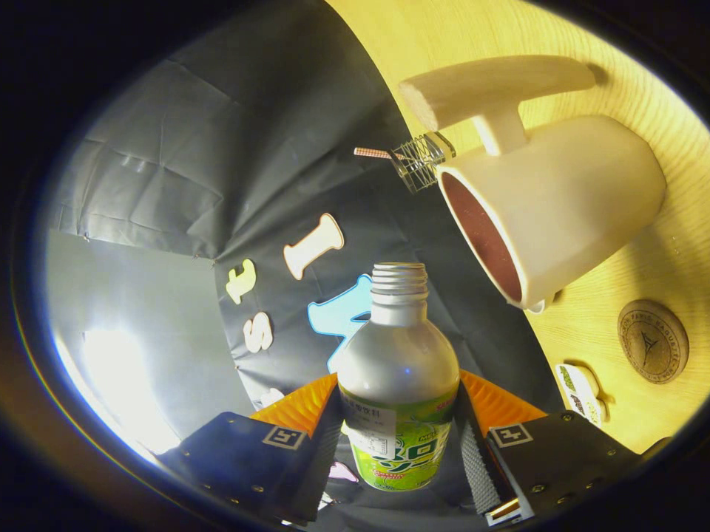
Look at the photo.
Checking: how far is the bottle located at (x=398, y=384) from my camera right now? No need to be exact.

9 cm, roughly.

What's the range from the camera to the surface at (x=520, y=411)? No need to be exact.

That's 7 cm.

The cup located at (x=563, y=207) — depth? No need to be exact.

Around 5 cm.

Depth estimate for the surface at (x=428, y=394), please. No need to be exact.

I'd estimate 9 cm.

